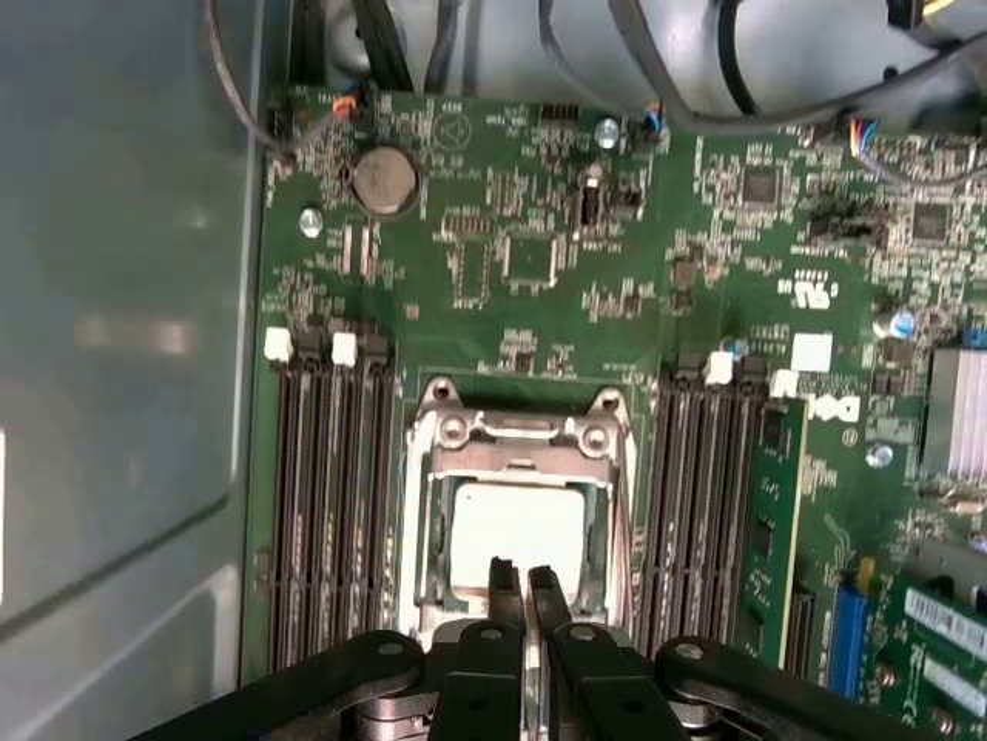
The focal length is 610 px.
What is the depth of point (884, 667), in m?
0.188
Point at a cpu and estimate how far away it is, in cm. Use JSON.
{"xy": [517, 527], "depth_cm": 20.1}
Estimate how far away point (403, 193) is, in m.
0.198
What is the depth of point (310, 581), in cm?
20.7
